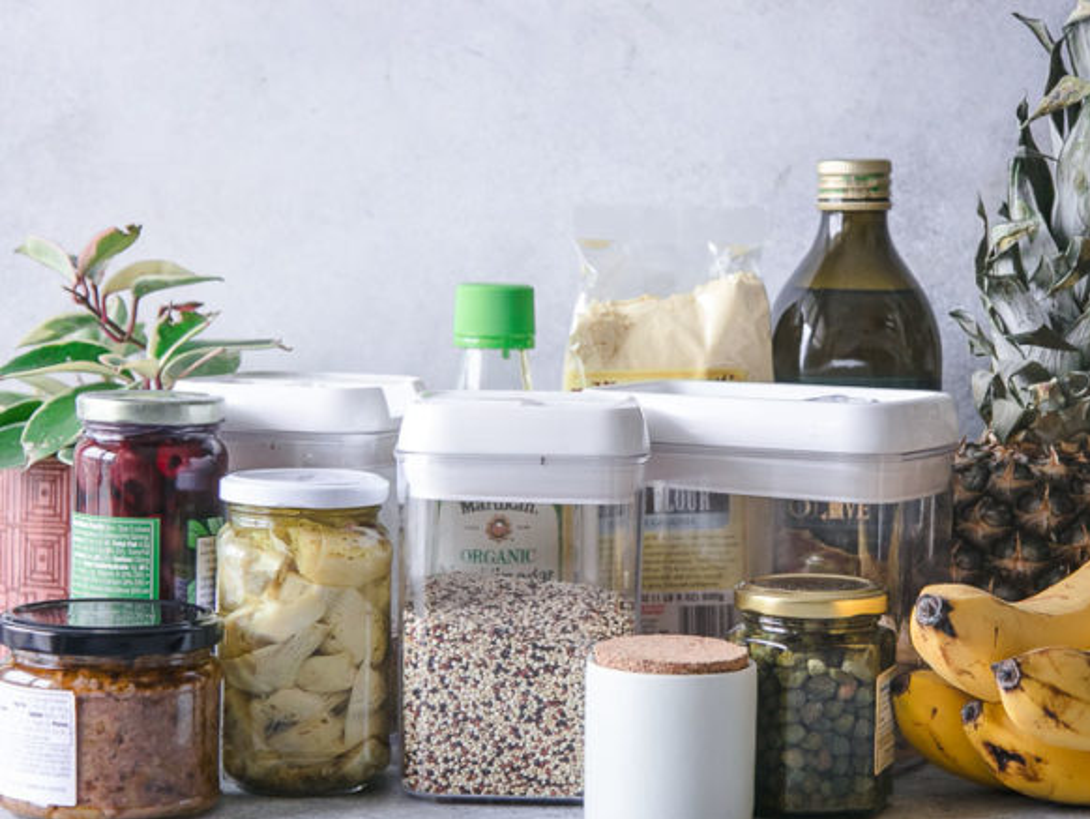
**Question:** What's the real length of the jar of artichoke heart at (304, 630), longest dimension?
**Answer:** ~14 cm.

**Question:** is the olive oil bottle at (854, 295) thinner than 3 cm across
True or false?
**Answer:** False.

**Question:** How wide is the jar of artichoke heart at (304, 630), so I know how far to open the claw?
**Answer:** ~7 cm.

**Question:** How big is the white container lid at (798, 437) along its longest side?
**Answer:** ~17 cm.

**Question:** Grasp planning: width of the white plastic canister at (510, 583)?
**Answer:** ~10 cm.

